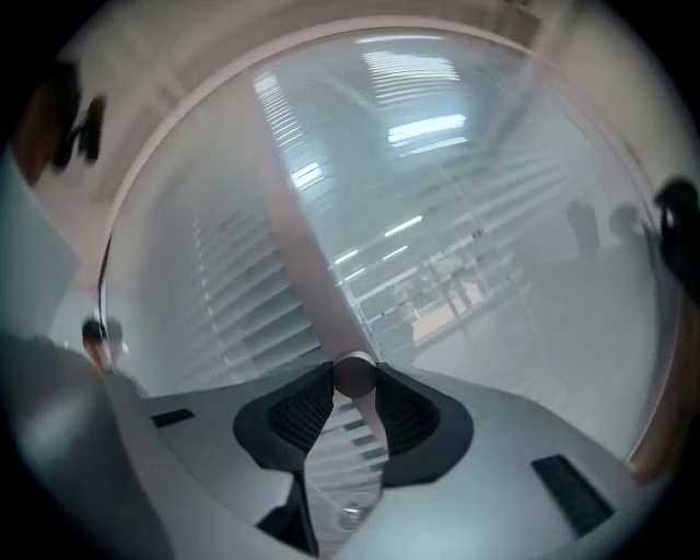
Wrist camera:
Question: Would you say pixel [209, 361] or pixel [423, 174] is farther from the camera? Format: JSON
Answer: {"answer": "pixel [209, 361]"}

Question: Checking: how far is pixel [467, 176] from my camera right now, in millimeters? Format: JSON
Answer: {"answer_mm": 125}

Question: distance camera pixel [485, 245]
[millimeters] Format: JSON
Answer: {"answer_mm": 119}

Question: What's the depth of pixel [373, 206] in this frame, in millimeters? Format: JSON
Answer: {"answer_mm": 135}

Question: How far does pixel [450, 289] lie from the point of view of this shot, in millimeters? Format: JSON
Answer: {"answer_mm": 122}

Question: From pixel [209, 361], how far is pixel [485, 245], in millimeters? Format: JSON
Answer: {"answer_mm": 322}

